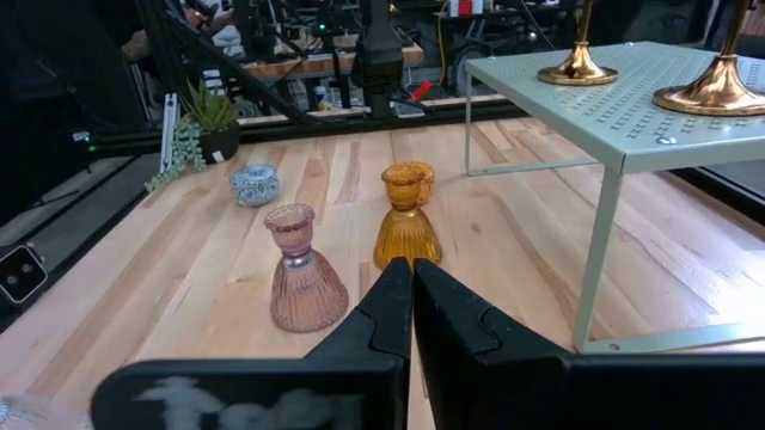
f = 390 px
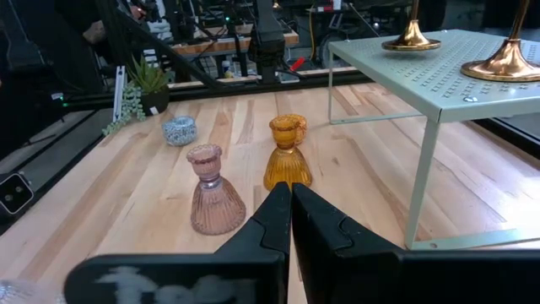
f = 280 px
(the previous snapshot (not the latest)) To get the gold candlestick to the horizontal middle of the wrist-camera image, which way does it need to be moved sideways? Left.
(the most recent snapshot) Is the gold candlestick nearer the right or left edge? Right.
